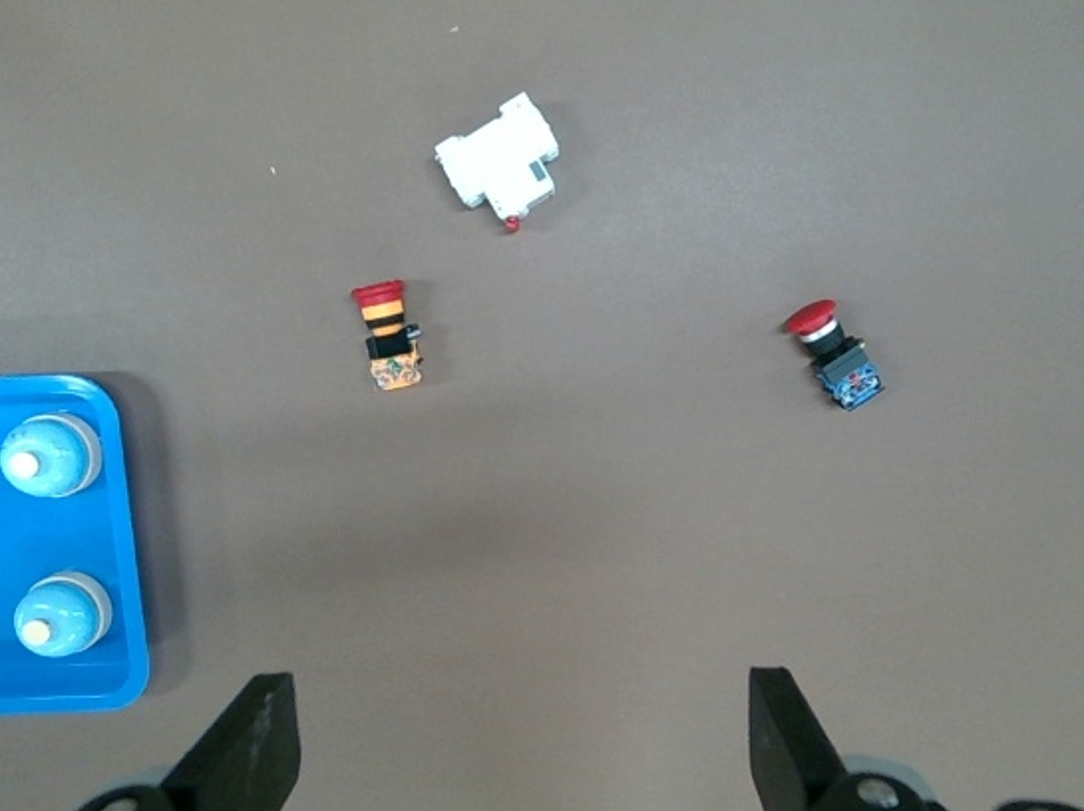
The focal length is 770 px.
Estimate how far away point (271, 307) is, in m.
0.579
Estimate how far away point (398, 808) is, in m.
0.639
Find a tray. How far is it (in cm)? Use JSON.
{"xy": [0, 539], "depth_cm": 60.3}
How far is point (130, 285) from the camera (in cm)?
57.6
